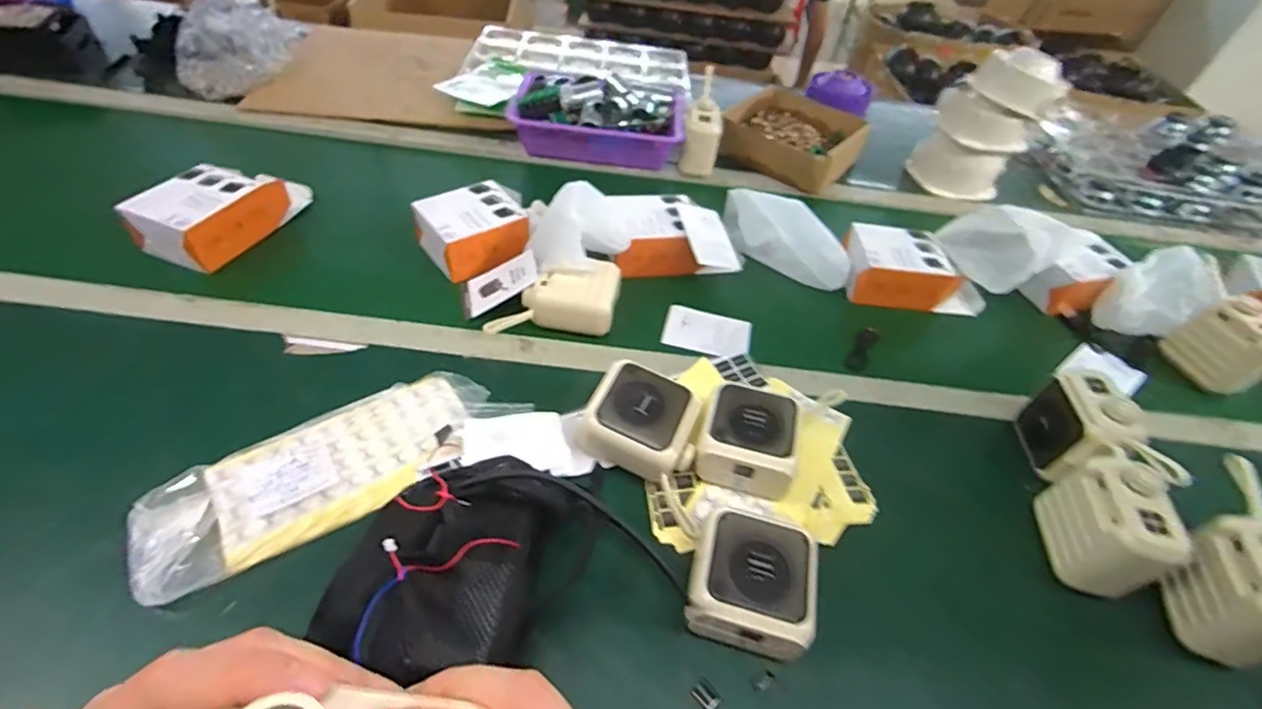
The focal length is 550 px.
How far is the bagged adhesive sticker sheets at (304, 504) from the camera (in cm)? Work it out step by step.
Edges: (127, 584), (532, 405)
True size ≈ 38.9 cm
Size in pixels = sqrt((532 - 127)^2 + (584 - 405)^2) = 443 px
Depth = focal length * true size / size in pixels = 550 * 38.9 / 443 = 48.3 cm
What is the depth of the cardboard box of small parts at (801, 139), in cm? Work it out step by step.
Edges: (725, 111), (854, 164)
True size ≈ 24.1 cm
Size in pixels = sqrt((854 - 725)^2 + (164 - 111)^2) = 139 px
Depth = focal length * true size / size in pixels = 550 * 24.1 / 139 = 95.4 cm
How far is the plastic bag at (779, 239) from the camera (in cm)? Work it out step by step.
Edges: (725, 202), (850, 266)
True size ≈ 18.9 cm
Size in pixels = sqrt((850 - 725)^2 + (266 - 202)^2) = 140 px
Depth = focal length * true size / size in pixels = 550 * 18.9 / 140 = 74.2 cm
